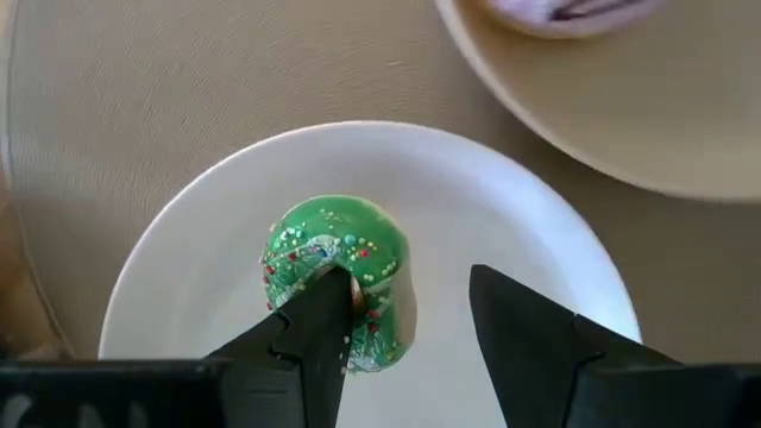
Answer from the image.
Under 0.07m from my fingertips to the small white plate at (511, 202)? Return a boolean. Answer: true
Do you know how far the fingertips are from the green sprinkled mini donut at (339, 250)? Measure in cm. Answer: about 2.7cm
